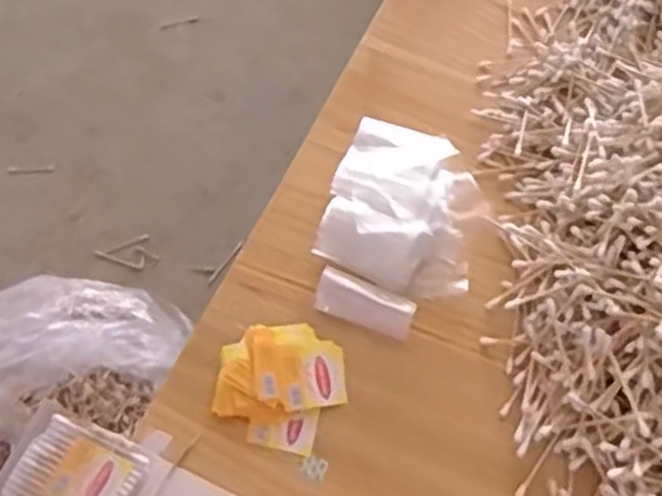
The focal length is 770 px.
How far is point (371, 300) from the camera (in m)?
0.51
